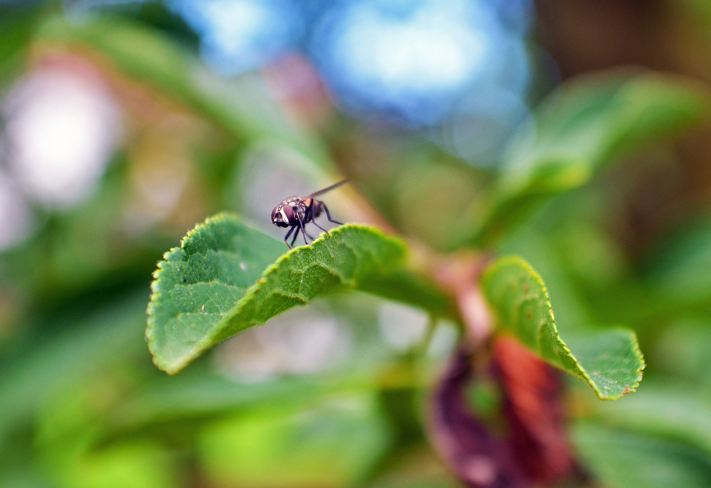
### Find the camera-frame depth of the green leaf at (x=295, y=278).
5.9 cm

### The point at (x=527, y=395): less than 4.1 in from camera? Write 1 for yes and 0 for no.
1

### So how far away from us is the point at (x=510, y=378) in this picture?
8.0 cm

